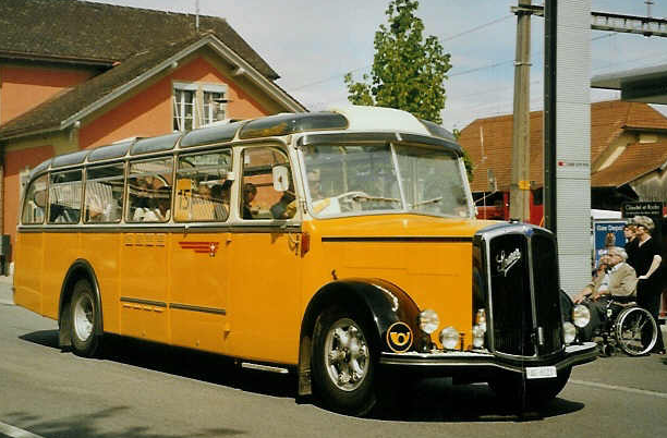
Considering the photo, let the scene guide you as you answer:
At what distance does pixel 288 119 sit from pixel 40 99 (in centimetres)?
2781

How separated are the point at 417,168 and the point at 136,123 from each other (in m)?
24.7

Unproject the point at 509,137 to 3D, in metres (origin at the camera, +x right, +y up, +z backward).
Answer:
(8.13, 3.76, -48.62)

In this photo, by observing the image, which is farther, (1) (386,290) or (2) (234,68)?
(2) (234,68)

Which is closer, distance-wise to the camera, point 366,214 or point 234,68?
point 366,214

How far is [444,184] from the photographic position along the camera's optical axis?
998 cm

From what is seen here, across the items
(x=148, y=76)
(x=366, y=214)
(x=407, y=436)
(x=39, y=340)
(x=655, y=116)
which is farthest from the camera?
(x=655, y=116)

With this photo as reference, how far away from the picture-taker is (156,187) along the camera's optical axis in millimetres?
11577

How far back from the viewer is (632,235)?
47.7ft

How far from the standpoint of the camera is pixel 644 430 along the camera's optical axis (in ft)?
26.9

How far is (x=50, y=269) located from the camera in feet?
45.3

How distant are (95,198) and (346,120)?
4.49 meters

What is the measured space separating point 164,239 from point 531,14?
439 inches

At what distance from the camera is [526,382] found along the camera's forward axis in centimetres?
888

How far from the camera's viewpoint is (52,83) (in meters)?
35.8

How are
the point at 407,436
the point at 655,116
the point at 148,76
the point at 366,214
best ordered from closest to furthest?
the point at 407,436, the point at 366,214, the point at 148,76, the point at 655,116

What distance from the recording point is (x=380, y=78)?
2322 cm

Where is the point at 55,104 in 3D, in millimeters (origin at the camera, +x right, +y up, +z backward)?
(-9250, 3819, -34477)

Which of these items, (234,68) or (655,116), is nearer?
(234,68)

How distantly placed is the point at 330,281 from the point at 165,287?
2852 millimetres

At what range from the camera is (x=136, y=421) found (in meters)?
8.13

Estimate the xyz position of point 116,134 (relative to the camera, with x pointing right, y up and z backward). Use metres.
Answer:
(-6.85, 2.66, -32.78)

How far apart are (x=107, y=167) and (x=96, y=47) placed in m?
25.4
